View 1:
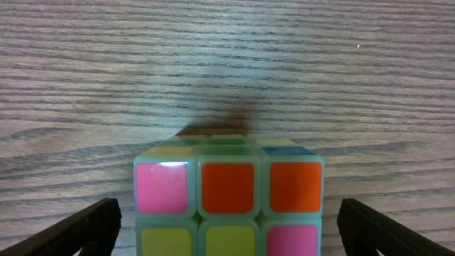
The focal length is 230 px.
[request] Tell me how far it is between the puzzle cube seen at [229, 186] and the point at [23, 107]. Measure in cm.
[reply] 12.1
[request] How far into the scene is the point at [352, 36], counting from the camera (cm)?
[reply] 11.8
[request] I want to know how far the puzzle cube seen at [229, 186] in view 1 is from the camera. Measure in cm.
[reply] 6.5
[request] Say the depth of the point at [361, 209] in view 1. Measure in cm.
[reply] 8.0
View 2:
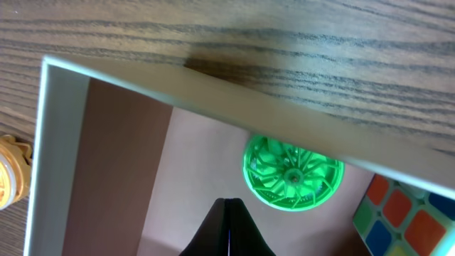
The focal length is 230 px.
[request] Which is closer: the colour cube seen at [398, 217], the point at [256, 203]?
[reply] colour cube seen at [398, 217]
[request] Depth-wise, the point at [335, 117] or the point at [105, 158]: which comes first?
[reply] point at [105, 158]
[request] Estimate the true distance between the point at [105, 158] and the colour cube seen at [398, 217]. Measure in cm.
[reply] 13.2
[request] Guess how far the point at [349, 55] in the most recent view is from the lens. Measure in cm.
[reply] 12.6
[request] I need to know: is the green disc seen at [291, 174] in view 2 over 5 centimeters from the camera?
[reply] yes
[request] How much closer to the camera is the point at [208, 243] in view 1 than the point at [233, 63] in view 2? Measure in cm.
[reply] 7.0
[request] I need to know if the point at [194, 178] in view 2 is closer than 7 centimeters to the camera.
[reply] no
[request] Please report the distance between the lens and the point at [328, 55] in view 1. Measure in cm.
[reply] 11.9
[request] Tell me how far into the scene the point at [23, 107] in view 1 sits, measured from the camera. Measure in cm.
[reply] 11.8
